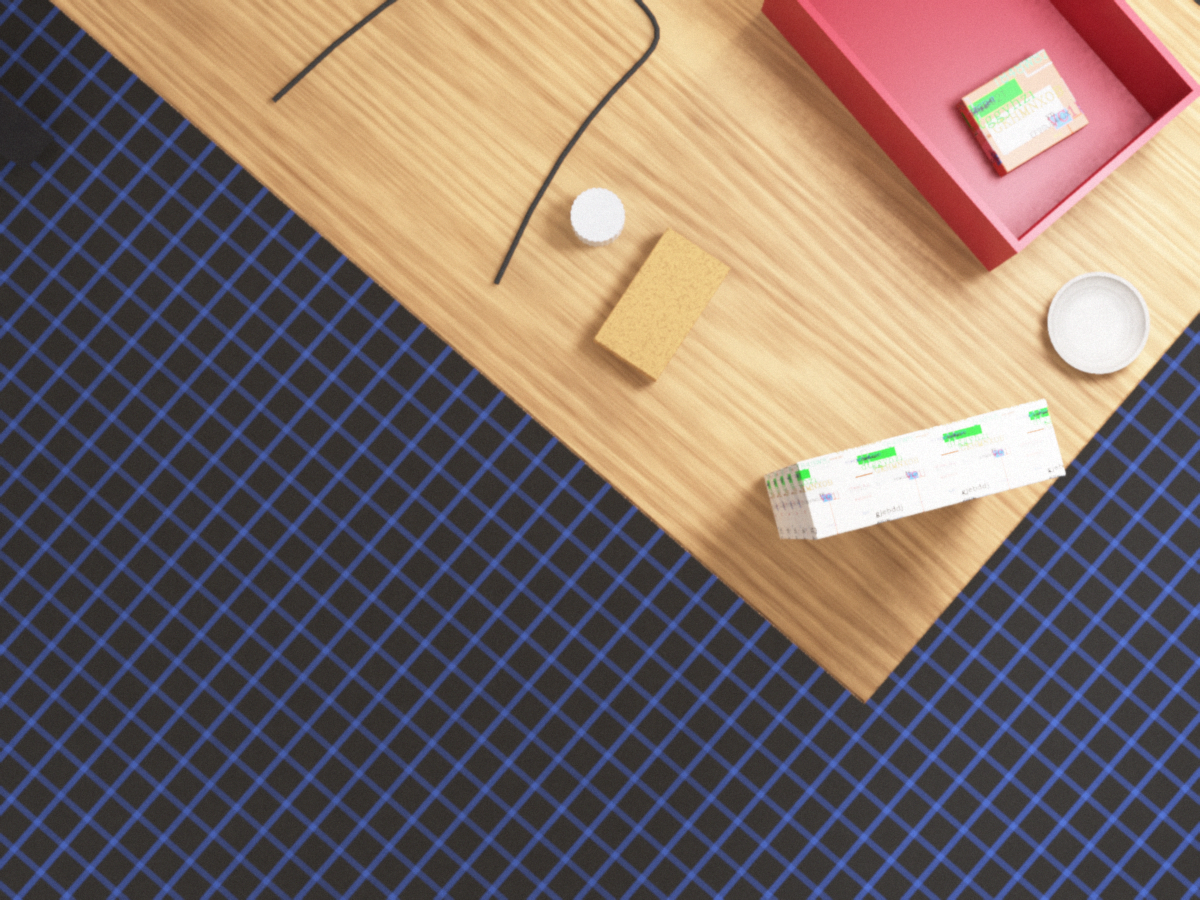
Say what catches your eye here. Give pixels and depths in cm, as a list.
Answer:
- bowl [1098,322]: 173.8 cm
- box [915,472]: 144.1 cm

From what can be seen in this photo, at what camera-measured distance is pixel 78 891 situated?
101.69 inches

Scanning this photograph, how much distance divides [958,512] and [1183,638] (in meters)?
0.985

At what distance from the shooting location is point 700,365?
68.52 inches

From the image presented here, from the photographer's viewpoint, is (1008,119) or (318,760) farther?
(318,760)

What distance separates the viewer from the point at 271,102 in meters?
1.750

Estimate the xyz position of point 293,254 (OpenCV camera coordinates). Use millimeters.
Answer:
(-396, -252, 2617)

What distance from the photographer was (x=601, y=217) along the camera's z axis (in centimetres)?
171.4

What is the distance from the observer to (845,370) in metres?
1.740

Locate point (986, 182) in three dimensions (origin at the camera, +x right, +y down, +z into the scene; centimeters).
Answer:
(33.2, -23.0, 174.4)

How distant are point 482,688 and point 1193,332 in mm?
1023

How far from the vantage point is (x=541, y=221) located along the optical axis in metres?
1.746

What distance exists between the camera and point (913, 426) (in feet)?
5.703

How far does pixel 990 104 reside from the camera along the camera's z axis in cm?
171.8

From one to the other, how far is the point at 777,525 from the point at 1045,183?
0.374m

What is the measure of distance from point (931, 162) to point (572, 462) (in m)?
1.037

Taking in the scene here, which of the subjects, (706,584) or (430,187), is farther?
(706,584)

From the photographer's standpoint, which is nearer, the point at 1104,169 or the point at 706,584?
the point at 1104,169
